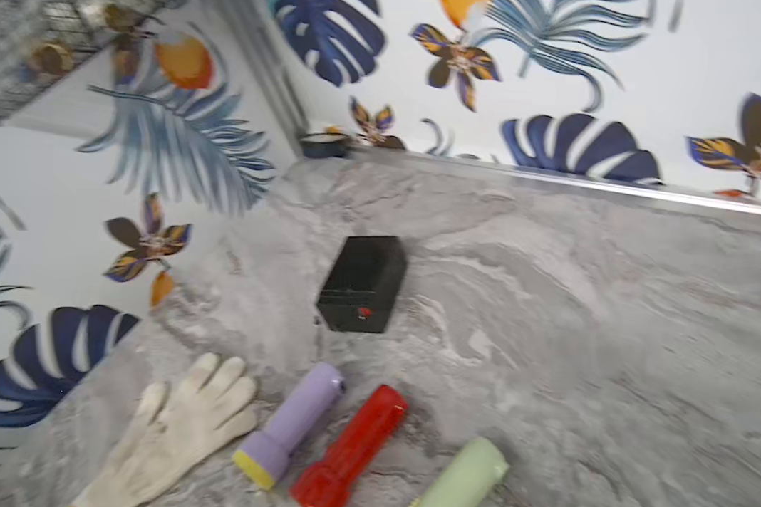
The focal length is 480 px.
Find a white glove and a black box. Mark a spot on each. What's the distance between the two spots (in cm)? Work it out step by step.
White glove: pixel (172, 435), depth ~ 51.6 cm
Black box: pixel (363, 283), depth ~ 51.2 cm
Gap across the image ~ 25.5 cm
Depth gap = 51.6 - 51.2 = 0.4 cm
Total distance = sqrt(gap across the image**2 + depth gap**2) = sqrt(25.5**2 + 0.4**2) = 25.5 cm
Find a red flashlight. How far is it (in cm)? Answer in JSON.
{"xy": [320, 491], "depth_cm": 39.4}
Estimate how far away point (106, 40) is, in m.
0.487
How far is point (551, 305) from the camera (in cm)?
48.8
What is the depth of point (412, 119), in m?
0.721
